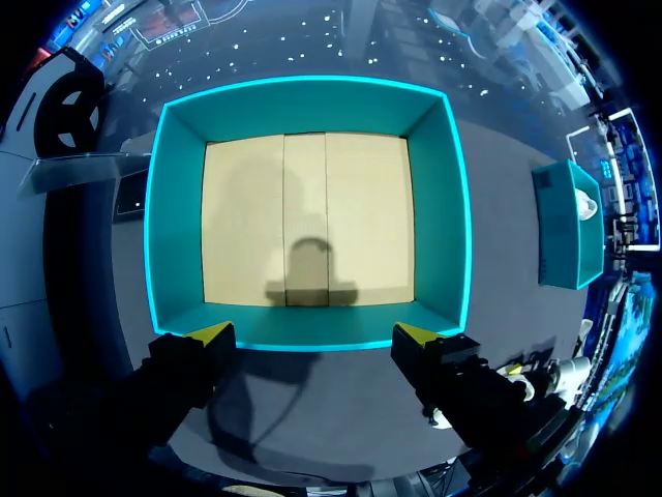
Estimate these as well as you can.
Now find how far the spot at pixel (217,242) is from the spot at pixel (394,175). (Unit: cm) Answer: ~30.9 cm
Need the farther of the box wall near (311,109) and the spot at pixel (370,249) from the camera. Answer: the spot at pixel (370,249)
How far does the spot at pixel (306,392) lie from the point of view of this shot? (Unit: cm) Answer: ~34.1 cm
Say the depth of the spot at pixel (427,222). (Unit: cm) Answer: ~29.5 cm
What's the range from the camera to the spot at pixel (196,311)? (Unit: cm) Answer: ~27.8 cm
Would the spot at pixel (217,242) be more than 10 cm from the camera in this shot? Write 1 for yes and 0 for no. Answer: 1
